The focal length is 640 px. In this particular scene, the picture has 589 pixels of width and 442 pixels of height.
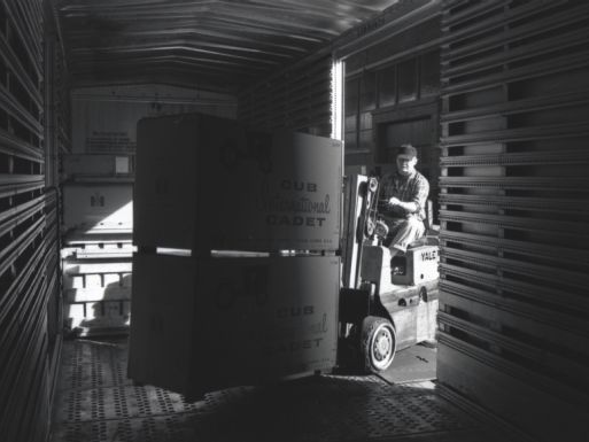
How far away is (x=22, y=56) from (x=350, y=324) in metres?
3.70

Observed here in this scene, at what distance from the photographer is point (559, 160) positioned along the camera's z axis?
378 centimetres

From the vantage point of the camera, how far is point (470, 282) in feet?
15.4

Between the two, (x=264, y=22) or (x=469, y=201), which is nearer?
(x=469, y=201)

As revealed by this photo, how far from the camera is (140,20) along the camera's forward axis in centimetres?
624

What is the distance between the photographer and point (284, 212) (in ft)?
13.1

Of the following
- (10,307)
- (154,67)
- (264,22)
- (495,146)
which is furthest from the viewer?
(154,67)

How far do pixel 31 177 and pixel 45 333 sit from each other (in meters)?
1.25

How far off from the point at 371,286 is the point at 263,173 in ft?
7.35

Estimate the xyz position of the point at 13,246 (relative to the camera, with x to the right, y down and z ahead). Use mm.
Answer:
(-1044, 94, 2347)

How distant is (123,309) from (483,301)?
404 centimetres

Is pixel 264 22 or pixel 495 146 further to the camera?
pixel 264 22

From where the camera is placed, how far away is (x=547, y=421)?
152 inches

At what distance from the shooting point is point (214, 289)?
3677mm

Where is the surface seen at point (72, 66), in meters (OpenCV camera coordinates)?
(-2.84, -1.98, 8.10)

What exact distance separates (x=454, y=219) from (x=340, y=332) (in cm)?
154

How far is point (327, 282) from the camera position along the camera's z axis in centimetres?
434

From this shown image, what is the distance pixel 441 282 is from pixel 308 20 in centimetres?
295

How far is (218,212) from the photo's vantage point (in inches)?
144

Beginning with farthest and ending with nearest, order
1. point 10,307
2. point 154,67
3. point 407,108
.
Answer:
1. point 407,108
2. point 154,67
3. point 10,307

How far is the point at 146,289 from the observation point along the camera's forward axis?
3.97 metres

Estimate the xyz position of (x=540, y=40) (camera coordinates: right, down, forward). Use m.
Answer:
(1.52, -1.12, 3.96)

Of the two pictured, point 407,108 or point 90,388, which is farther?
point 407,108
